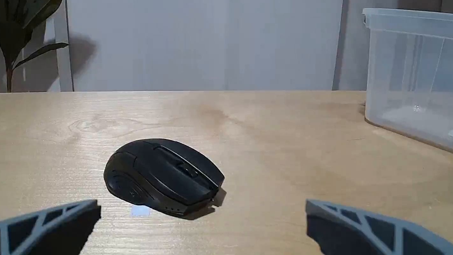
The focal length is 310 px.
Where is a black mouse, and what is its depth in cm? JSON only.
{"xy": [164, 175], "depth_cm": 23.7}
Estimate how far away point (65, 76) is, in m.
1.407
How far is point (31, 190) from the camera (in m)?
0.261
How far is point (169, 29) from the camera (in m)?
1.500
